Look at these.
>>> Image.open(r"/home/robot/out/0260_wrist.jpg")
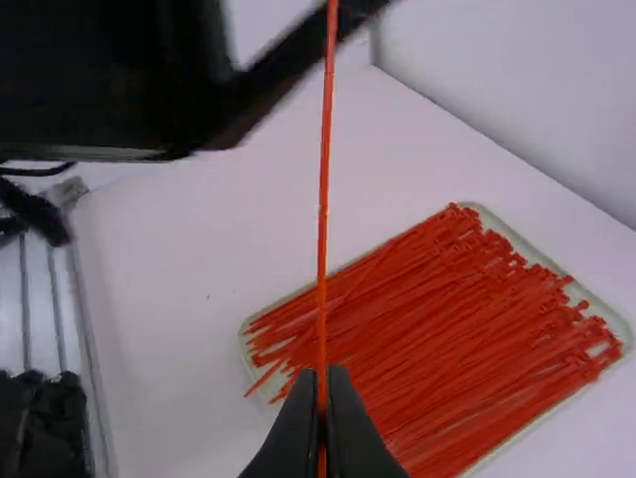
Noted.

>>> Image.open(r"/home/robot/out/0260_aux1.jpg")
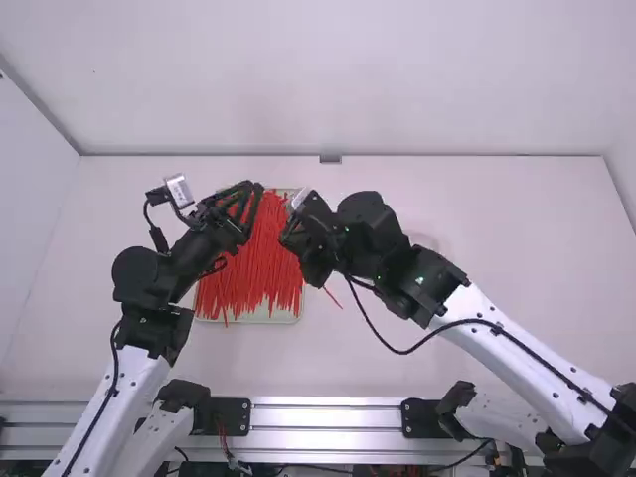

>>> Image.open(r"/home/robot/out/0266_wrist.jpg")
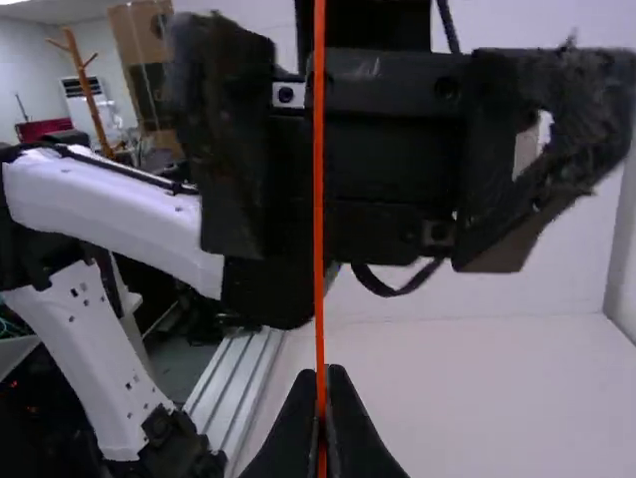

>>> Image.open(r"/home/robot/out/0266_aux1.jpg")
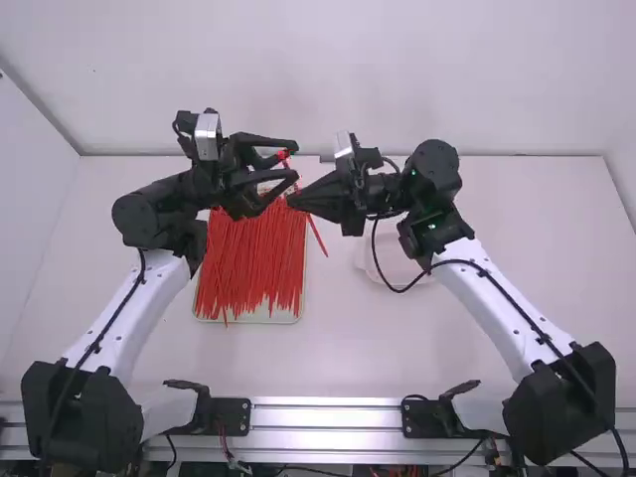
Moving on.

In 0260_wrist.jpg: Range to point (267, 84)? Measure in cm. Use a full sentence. From where the picture was taken, point (267, 84) is about 9.4 centimeters away.
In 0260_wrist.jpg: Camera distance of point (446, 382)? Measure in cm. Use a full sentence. The picture puts point (446, 382) at a depth of 40.4 centimeters.
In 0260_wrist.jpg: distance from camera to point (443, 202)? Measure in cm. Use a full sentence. Judging by eye, point (443, 202) is 56.8 centimeters from the camera.
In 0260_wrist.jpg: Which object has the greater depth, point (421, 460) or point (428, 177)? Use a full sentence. Between point (421, 460) and point (428, 177), the object deeper in the scene is point (428, 177).
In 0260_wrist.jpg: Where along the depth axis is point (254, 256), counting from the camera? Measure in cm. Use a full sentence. Judging by eye, point (254, 256) is 55.2 centimeters from the camera.
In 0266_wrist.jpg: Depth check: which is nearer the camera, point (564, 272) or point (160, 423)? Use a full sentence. In the comparison between point (564, 272) and point (160, 423), the closer to the camera is point (160, 423).
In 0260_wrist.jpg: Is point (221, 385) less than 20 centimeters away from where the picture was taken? no
